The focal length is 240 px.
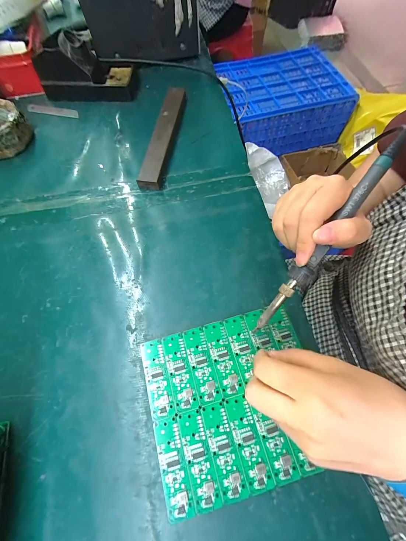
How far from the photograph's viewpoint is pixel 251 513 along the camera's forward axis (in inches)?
7.48

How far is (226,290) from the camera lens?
269 mm

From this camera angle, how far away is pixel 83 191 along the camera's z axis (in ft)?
1.09

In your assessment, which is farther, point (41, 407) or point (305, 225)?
point (41, 407)

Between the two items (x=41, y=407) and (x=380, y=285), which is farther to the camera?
(x=41, y=407)

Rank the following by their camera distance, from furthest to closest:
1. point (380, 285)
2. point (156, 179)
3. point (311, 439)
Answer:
1. point (156, 179)
2. point (380, 285)
3. point (311, 439)

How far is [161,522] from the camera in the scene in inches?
7.47

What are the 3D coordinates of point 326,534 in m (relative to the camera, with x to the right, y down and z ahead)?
(0.095, 0.204, 0.182)

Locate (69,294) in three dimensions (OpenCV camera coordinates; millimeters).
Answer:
(-153, 28, 271)

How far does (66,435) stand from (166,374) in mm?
102

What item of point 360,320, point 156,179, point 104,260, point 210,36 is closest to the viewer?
point 360,320

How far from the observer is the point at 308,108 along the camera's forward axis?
35.90 inches

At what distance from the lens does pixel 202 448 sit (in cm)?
19.9

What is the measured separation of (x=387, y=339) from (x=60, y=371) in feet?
0.94

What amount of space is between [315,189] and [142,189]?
0.23m

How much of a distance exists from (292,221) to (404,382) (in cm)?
14.3

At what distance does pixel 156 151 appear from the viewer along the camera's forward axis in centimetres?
33.9

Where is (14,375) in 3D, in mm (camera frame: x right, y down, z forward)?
(-188, 105, 236)

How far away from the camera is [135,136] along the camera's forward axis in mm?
385

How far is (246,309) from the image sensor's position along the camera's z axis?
26.0 cm

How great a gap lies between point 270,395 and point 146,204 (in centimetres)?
26.6

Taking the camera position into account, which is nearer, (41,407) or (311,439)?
(311,439)

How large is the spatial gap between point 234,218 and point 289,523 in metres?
0.29
